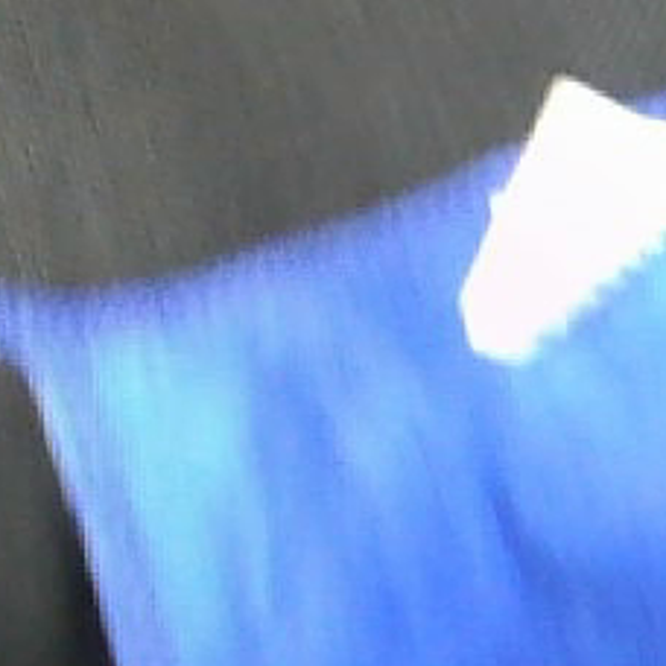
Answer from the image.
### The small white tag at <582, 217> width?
About 2.1 centimetres, judging by the image.

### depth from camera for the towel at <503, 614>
Roughly 16.4 centimetres from the viewpoint.

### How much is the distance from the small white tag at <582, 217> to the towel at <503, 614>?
The distance is about 5.1 centimetres.

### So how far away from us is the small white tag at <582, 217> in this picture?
The small white tag at <582, 217> sits about 18.4 centimetres away.

